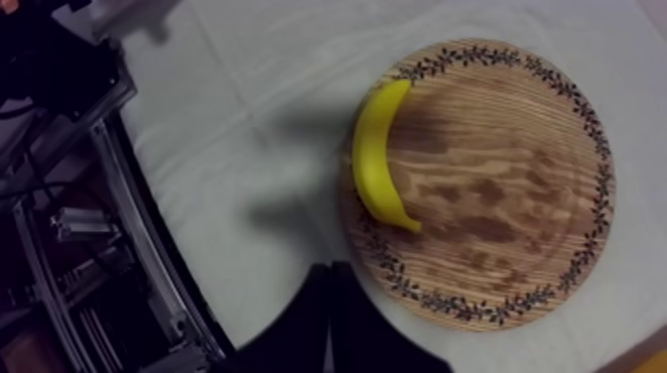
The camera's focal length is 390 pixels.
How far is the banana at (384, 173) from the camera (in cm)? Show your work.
Real size ≈ 12.8 cm
Edges: (378, 89), (389, 223)
Size in the image = sqrt((389 - 378)^2 + (223 - 89)^2) = 134 px
Depth = focal length * real size / size in the image = 390 * 12.8 / 134 = 37.3 cm
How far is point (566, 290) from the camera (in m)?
0.348
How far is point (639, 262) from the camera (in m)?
0.354
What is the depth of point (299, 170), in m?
0.389
